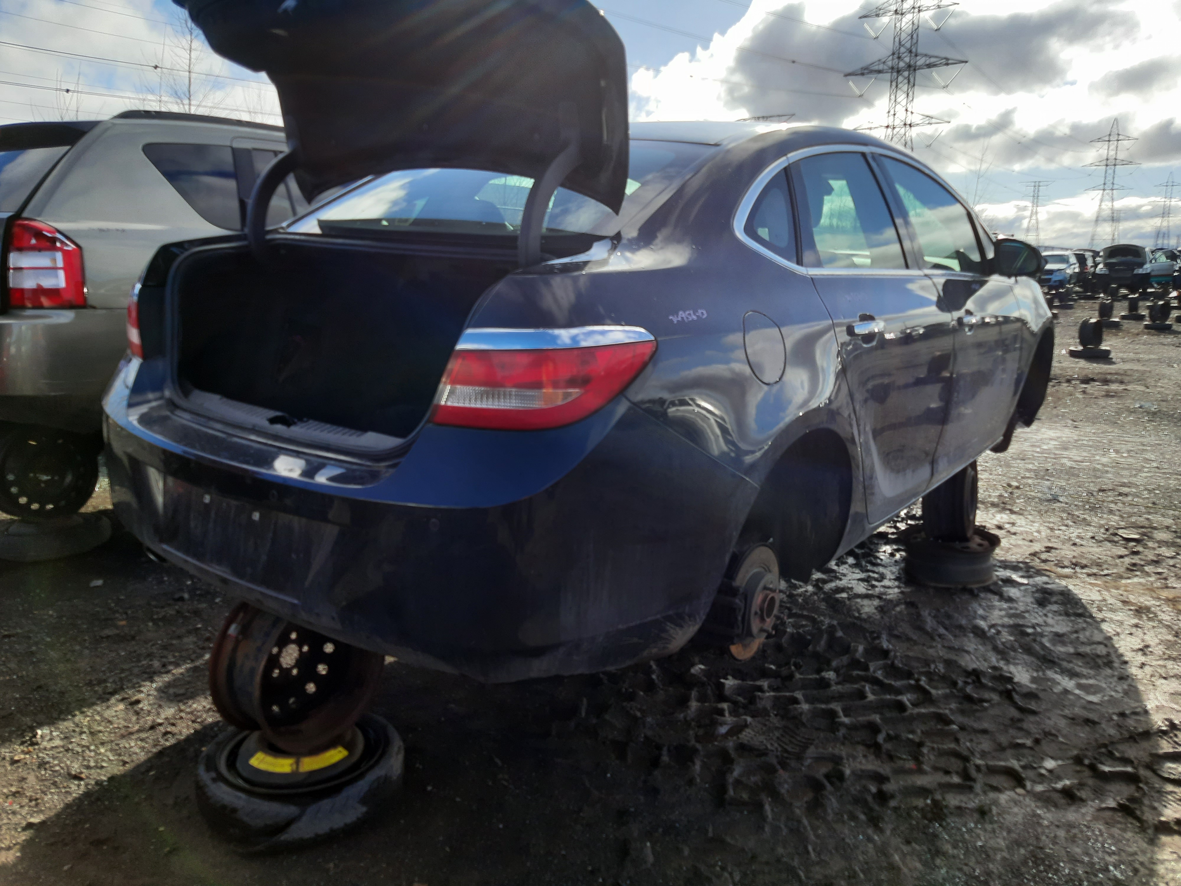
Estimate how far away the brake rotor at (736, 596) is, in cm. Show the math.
Endpoints: (773, 551), (728, 650)
Physical span ≈ 28.9 cm
Span in pixels = √((773 - 728)² + (650 - 551)²) = 109 px
Focal length ≈ 890 px
Depth = focal length · physical span / span in pixels = 890 · 28.9 / 109 = 236.0 cm
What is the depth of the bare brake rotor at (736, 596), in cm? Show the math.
Endpoints: (772, 551), (728, 650)
Physical span ≈ 28.9 cm
Span in pixels = √((772 - 728)² + (650 - 551)²) = 108 px
Depth = focal length · physical span / span in pixels = 890 · 28.9 / 108 = 238.2 cm
